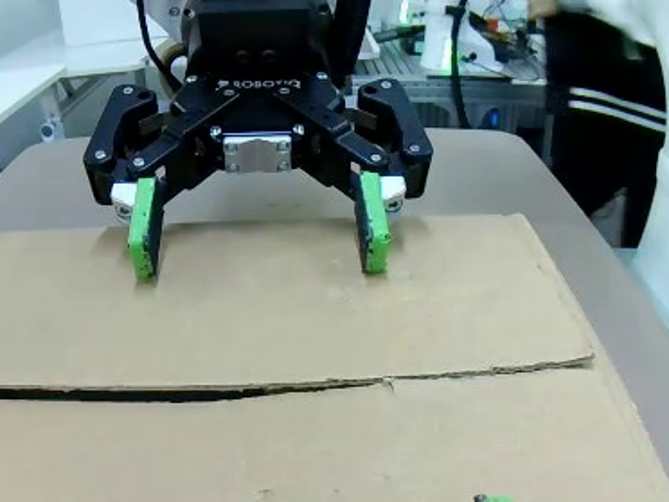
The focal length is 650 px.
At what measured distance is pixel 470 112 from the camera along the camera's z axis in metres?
1.28

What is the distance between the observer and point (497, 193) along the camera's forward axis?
0.62 meters

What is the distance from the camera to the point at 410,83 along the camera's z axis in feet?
4.07

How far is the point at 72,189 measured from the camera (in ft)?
1.98

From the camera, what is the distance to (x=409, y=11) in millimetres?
1660

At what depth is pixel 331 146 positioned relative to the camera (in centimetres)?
32.9
